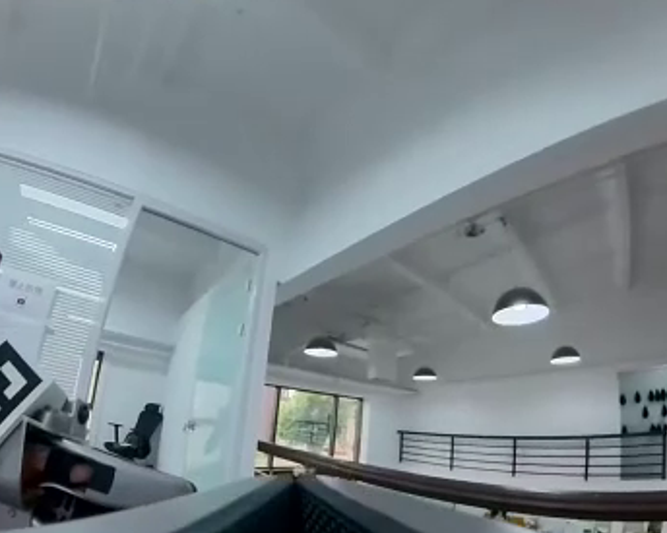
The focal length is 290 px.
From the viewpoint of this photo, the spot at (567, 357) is 395.6 cm away.
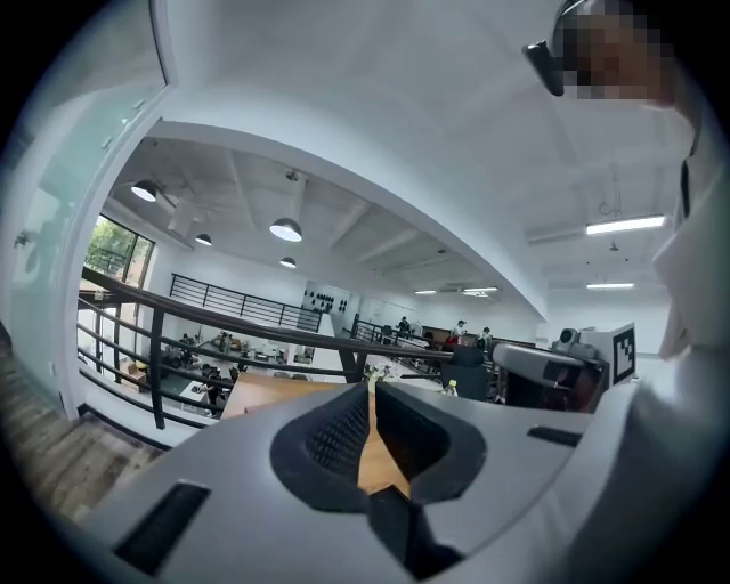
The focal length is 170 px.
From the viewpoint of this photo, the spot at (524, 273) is 262.8 cm away.
